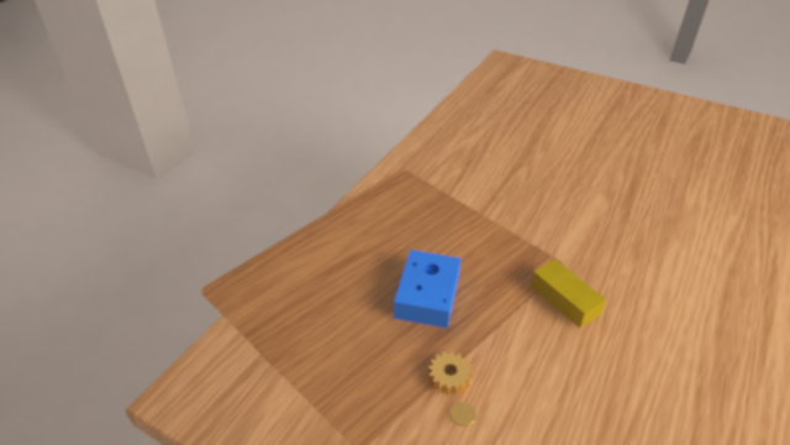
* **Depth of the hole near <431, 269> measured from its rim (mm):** 10
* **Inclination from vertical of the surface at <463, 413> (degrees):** 90
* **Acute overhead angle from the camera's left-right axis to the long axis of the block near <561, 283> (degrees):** 55
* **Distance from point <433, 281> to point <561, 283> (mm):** 135
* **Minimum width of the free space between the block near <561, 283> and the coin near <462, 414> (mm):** 150
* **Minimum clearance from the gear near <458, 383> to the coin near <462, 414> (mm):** 8
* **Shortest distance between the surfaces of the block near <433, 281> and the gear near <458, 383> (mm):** 38
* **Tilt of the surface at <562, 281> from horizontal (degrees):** 0
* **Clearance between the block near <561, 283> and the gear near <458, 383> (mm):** 126
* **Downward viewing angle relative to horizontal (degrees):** 41
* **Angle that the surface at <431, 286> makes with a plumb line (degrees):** 90
